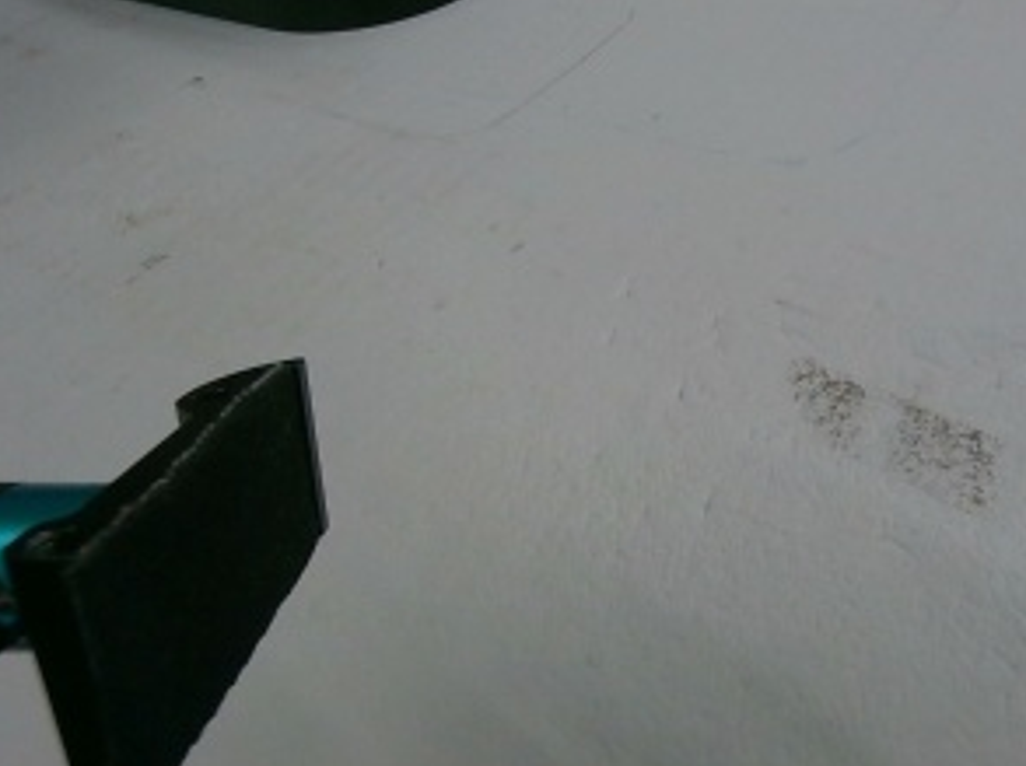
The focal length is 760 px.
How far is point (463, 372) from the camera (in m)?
0.206
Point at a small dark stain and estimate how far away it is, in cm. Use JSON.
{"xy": [828, 393], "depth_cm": 18.9}
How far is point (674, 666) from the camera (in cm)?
14.7
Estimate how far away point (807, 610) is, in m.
0.152
